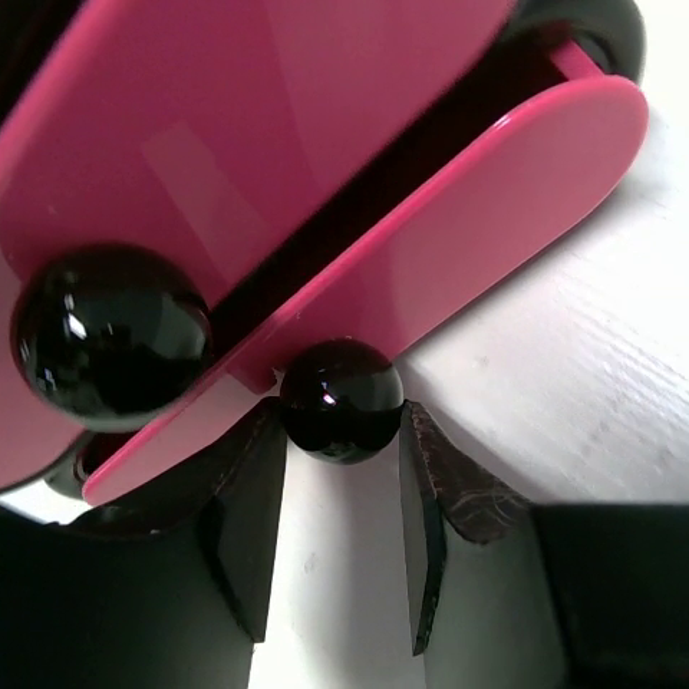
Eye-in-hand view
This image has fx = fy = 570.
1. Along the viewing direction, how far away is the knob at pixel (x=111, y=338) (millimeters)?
88 mm
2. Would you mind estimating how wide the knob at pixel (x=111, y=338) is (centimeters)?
3.0 cm
